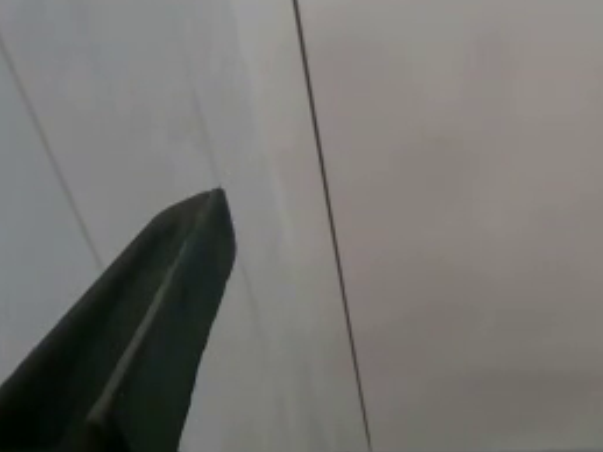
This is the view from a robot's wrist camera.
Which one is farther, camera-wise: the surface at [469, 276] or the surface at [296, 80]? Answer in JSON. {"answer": "surface at [469, 276]"}
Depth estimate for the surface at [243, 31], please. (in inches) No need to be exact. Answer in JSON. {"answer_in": 19}
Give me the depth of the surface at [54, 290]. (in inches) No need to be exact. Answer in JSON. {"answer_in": 11}
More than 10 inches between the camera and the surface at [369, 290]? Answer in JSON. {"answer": true}
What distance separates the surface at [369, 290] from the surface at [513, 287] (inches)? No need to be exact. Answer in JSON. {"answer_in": 5}
